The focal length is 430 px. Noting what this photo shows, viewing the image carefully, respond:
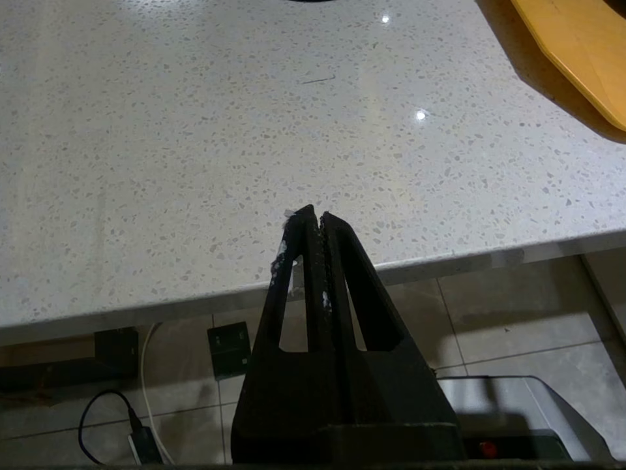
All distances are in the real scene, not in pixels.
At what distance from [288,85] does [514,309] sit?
995 mm

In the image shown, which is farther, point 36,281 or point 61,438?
point 61,438

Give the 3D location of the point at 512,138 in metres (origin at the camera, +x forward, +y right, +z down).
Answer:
(0.299, 0.134, -0.065)

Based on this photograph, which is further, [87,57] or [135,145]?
[87,57]

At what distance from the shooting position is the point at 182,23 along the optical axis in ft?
1.097

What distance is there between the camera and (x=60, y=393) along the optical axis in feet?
3.146

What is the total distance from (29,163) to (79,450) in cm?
89.3

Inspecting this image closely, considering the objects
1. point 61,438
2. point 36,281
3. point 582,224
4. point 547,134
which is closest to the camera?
point 36,281

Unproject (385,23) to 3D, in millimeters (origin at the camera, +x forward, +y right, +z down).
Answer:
(345, 56, -168)

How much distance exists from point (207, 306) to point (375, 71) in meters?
0.210

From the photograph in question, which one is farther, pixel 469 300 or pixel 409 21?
pixel 469 300

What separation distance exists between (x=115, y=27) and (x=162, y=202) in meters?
0.173

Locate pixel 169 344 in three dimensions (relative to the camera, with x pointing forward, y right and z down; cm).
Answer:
(106.3, -37.2, 28.3)

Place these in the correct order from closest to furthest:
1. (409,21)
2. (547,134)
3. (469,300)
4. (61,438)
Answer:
(547,134) < (409,21) < (61,438) < (469,300)

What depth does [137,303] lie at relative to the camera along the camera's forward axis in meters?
0.233

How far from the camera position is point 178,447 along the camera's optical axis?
0.940m

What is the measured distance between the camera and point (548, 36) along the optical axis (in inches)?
12.01

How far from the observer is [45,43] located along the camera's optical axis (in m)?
0.319

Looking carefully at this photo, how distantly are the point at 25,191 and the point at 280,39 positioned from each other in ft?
0.708

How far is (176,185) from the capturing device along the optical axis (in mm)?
268

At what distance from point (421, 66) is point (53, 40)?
28.8 cm

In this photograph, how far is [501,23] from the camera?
35.1 centimetres

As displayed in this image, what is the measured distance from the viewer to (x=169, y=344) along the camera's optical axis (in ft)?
3.487
